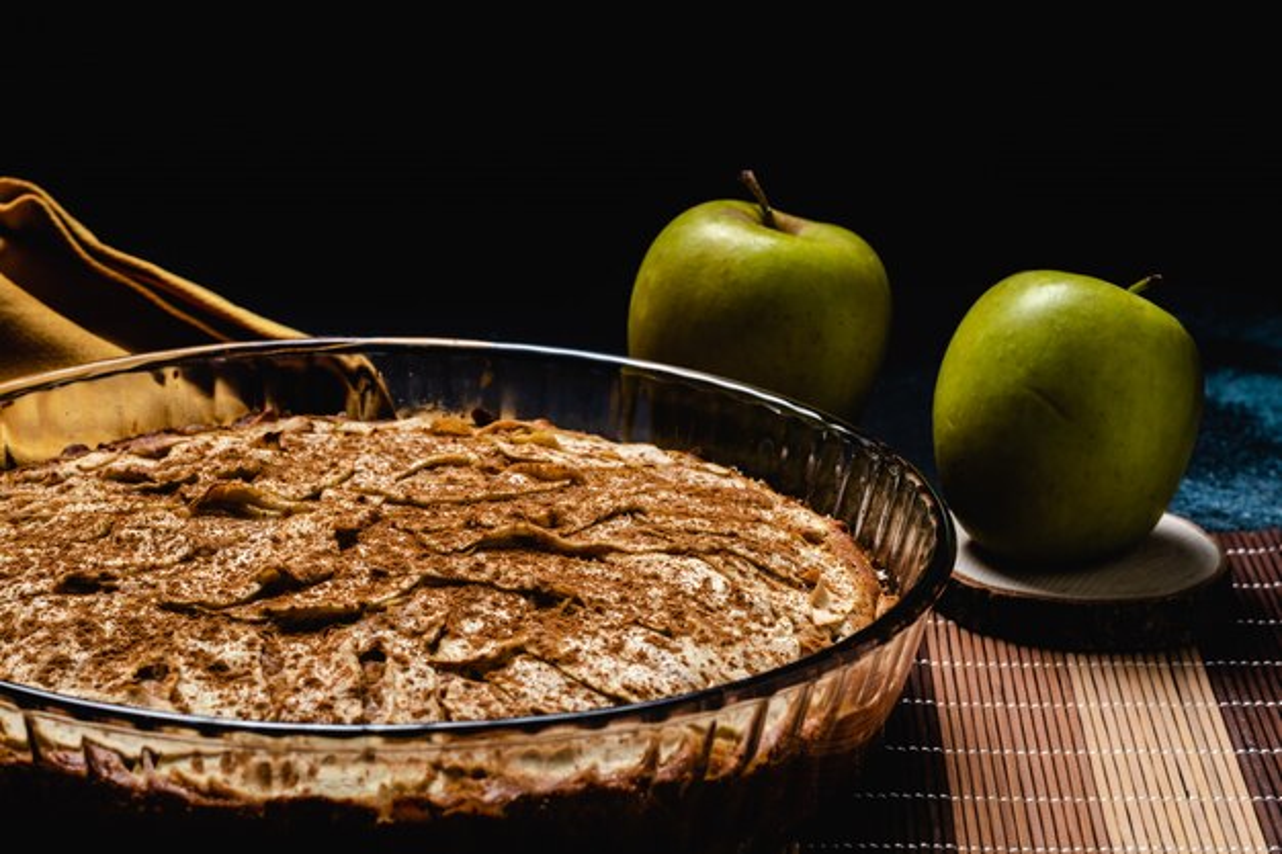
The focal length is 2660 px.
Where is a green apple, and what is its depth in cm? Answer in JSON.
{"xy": [1063, 416], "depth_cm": 70.6}
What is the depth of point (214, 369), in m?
0.695
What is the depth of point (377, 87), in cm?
101.4
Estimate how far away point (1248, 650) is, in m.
0.681
